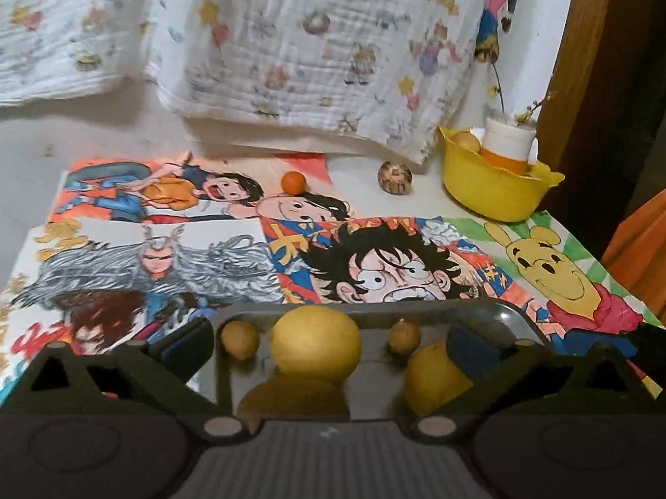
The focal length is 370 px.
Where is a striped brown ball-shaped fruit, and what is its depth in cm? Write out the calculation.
Position in the image: (395, 176)
Opposite edges: (377, 178), (412, 178)
Size in pixels = 412 - 377 = 35 px
True size ≈ 5.2 cm
Depth = focal length · true size / size in pixels = 370 · 5.2 / 35 = 55.0 cm
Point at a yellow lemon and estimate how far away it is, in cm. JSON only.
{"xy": [315, 343], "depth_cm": 21.7}
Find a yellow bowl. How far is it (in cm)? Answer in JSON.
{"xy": [494, 197], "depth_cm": 49.8}
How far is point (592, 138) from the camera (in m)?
0.557
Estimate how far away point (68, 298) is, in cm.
22.8
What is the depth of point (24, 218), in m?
0.410
